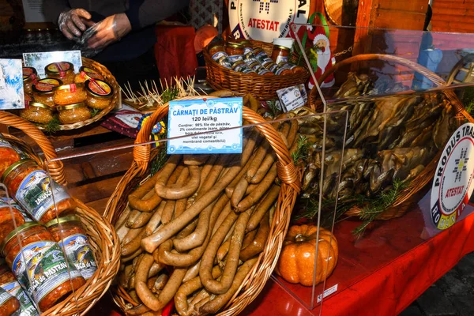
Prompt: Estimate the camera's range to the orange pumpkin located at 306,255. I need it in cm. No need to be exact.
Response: approximately 108 cm

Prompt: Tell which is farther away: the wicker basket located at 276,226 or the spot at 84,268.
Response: the wicker basket located at 276,226

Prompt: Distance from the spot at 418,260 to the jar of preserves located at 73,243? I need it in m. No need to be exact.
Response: approximately 0.79 m

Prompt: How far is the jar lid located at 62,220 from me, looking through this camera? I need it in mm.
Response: approximately 875 mm

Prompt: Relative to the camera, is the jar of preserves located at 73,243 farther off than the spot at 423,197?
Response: no

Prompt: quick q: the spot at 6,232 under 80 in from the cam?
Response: yes

